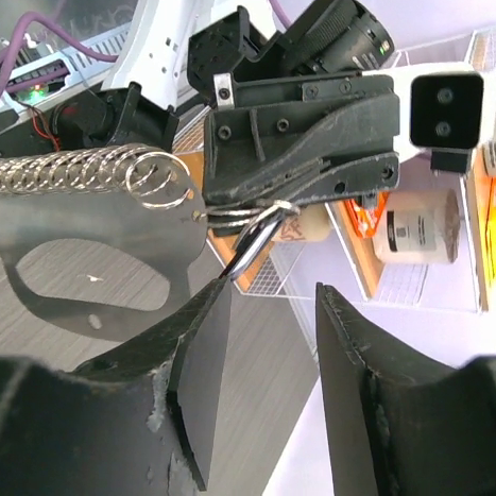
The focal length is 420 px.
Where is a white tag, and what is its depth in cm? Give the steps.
Location: (410, 227)
Edge pixels: (388, 231), (434, 231)
Apparent span = 434 - 388 = 46 px
Actual span: about 6.4 cm
Depth = focal length * actual span / apparent span = 420 * 6.4 / 46 = 58.4 cm
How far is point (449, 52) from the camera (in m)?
0.535
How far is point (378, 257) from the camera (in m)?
0.637
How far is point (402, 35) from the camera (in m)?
0.551
